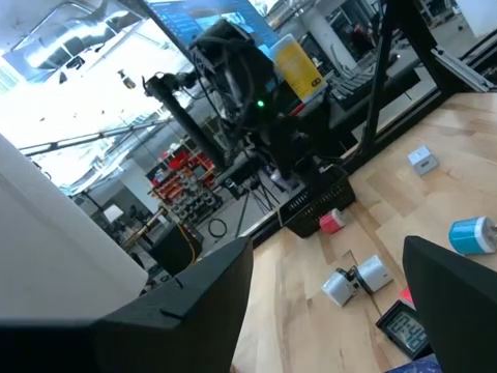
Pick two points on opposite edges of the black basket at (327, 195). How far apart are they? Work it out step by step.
True span: about 13.9 cm
Edge pixels: (288, 227), (347, 180)
Span in the image = sqrt((347 - 288)^2 + (227 - 180)^2) = 75 px
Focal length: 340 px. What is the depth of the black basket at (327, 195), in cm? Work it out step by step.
Depth = focal length * true span / span in the image = 340 * 13.9 / 75 = 63.0 cm
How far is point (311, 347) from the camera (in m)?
0.377
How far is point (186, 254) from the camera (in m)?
4.178
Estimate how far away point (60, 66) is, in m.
3.447
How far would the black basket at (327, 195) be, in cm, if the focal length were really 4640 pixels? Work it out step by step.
Depth = focal length * true span / span in the image = 4640 * 13.9 / 75 = 859.9 cm
